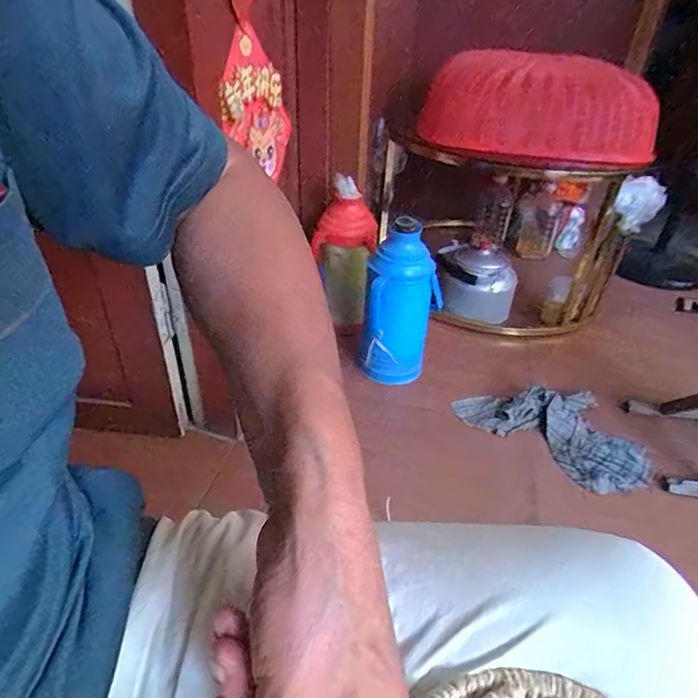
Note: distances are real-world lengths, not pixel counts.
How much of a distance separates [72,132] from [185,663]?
285 mm

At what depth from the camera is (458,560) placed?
292 mm

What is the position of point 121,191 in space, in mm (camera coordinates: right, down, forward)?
(-119, -82, 255)

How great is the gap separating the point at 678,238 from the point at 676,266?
0.308m

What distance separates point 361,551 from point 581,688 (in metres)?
0.150

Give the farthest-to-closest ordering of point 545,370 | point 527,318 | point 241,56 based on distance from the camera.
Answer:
point 527,318, point 545,370, point 241,56

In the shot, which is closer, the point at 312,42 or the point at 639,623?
the point at 639,623

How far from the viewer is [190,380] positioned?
3.131 ft

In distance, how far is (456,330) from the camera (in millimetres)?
1390

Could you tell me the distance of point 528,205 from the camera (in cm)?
173.9

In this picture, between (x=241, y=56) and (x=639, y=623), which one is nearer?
(x=639, y=623)

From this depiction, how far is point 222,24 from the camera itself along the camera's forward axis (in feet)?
2.606

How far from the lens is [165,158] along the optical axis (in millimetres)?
267

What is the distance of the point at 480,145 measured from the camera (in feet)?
3.954

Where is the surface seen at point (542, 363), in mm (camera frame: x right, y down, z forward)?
(501, 38, 1267)

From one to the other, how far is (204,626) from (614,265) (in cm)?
151.2

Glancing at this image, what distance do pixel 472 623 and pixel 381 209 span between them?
1286mm

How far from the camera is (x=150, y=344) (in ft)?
2.866

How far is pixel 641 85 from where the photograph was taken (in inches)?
40.98

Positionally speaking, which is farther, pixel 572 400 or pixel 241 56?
pixel 572 400

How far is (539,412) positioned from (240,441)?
645mm

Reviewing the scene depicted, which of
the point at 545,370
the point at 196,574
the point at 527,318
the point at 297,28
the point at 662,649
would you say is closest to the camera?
the point at 662,649

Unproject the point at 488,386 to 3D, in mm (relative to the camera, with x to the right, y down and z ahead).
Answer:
(350, 95, 1228)
